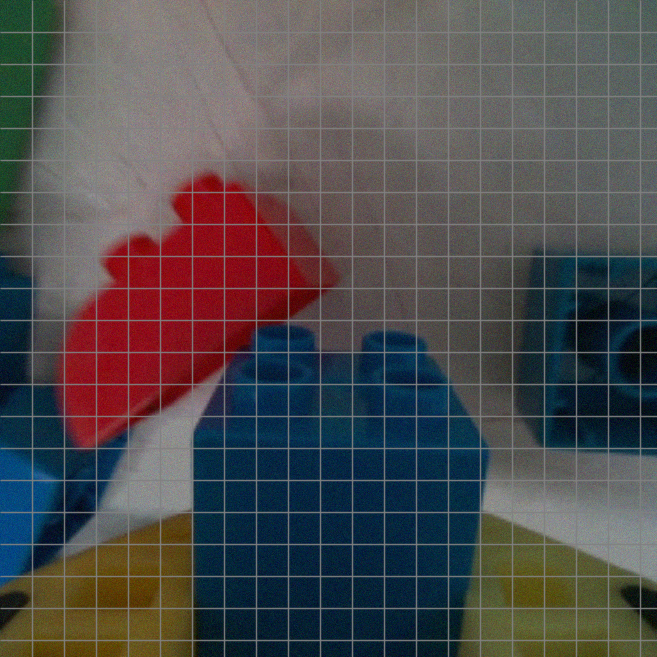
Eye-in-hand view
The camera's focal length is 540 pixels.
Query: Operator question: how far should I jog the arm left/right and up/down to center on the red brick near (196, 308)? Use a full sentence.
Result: To face the red brick near (196, 308) head-on, the hand should translate 19mm left and 40mm up.
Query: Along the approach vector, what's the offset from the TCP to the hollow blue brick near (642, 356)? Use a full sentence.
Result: The gripper's remaining advance to be level with the hollow blue brick near (642, 356) is 14mm.
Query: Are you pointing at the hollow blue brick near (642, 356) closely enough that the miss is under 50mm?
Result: no
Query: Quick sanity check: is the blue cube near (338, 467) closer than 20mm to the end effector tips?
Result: no
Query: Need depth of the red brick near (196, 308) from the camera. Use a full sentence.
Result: Seen from the camera, the red brick near (196, 308) lies at a depth of 79mm.
